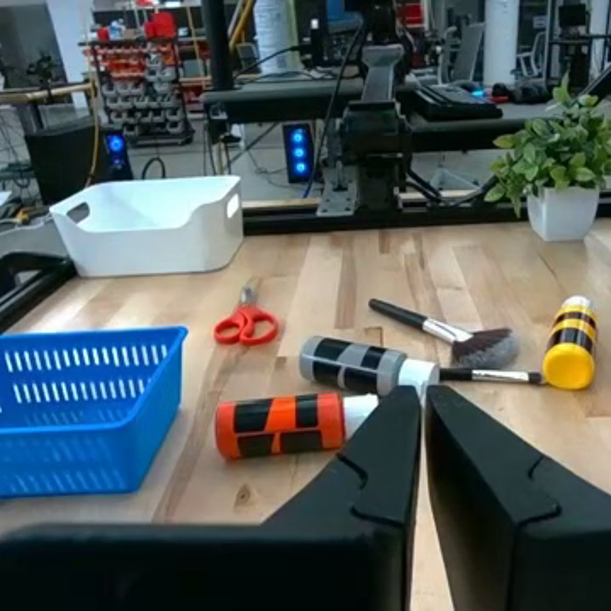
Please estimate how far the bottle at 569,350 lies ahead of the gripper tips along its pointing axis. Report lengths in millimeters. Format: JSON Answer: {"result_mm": 250}
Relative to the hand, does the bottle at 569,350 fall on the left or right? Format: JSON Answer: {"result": "right"}
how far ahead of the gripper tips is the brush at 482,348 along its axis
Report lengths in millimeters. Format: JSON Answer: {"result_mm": 286}
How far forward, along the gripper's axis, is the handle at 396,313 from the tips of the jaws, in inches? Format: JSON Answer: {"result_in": 14.5}
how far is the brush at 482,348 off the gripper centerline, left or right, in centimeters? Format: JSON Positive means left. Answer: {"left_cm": -7.2}
